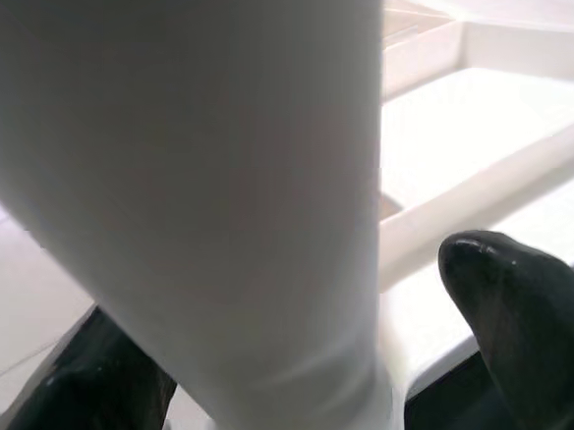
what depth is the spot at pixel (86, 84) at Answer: 7.3 cm
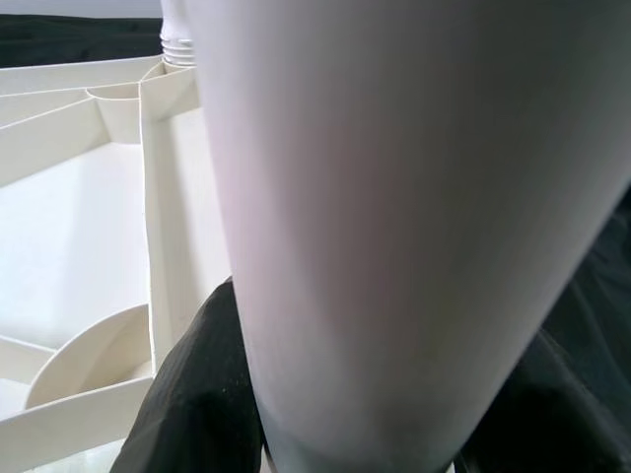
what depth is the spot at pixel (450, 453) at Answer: 6.2 cm
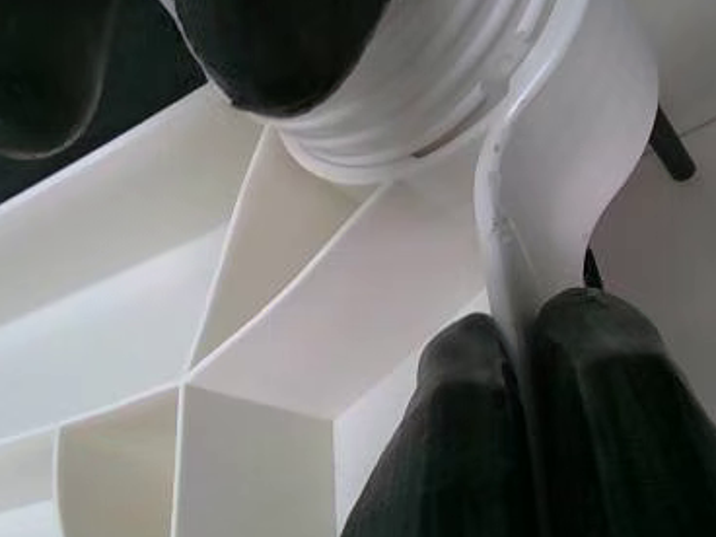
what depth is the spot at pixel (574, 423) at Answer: 6.7 cm
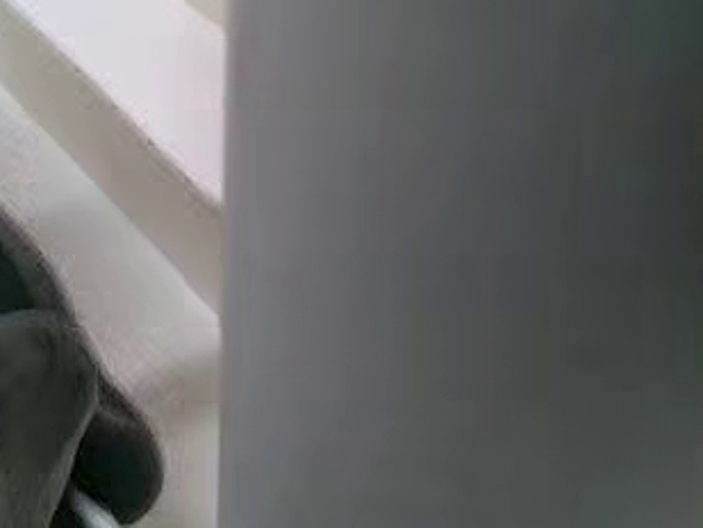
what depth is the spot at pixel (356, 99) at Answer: 5.2 cm
